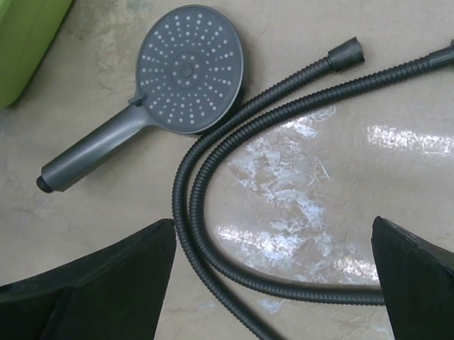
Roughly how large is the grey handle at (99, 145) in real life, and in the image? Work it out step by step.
Real span ≈ 13.8 cm
Endpoints: (40, 188), (147, 112)
Span in pixels = √((147 - 40)² + (188 - 112)²) = 131 px
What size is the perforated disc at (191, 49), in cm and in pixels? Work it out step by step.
Real span ≈ 11.5 cm
Endpoints: (186, 132), (194, 5)
Span in pixels = √((194 - 186)² + (132 - 5)²) = 127 px
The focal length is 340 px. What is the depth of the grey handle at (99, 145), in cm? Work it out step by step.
Distance from the camera = focal length × real span / span in pixels = 340 × 13.8 / 131 = 35.8 cm
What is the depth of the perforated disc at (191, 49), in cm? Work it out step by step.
Distance from the camera = focal length × real span / span in pixels = 340 × 11.5 / 127 = 30.8 cm
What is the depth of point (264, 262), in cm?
32.5
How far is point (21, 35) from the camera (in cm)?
34.8
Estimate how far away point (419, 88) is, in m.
0.273
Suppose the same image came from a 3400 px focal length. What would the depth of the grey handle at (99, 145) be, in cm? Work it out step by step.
Distance from the camera = focal length × real span / span in pixels = 3400 × 13.8 / 131 = 358.2 cm
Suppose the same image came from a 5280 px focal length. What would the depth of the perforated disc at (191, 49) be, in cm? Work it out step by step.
Distance from the camera = focal length × real span / span in pixels = 5280 × 11.5 / 127 = 478.1 cm
